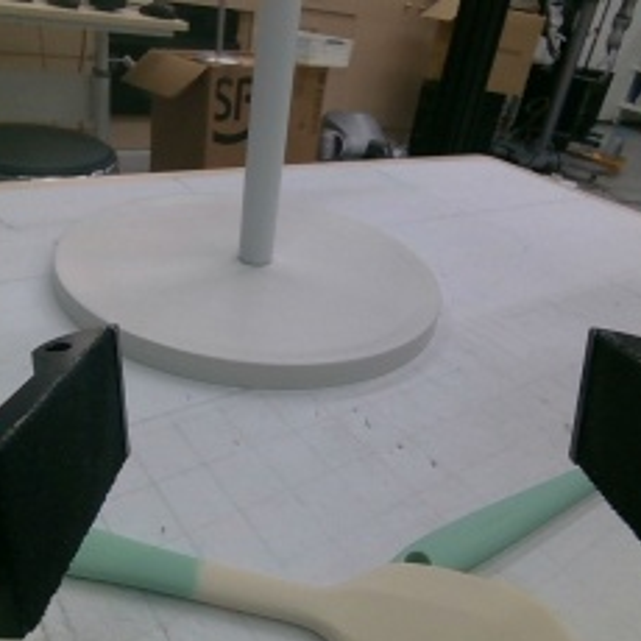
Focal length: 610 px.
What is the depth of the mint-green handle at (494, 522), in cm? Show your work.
Physical size: about 1.4 cm
Edge pixels: (487, 508), (506, 548)
Size in the image = sqrt((506 - 487)^2 + (548 - 508)^2) = 44 px
Depth = focal length * physical size / size in the image = 610 * 1.4 / 44 = 19.4 cm
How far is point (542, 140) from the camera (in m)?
3.313
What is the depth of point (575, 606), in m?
0.183
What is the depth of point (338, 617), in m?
0.162
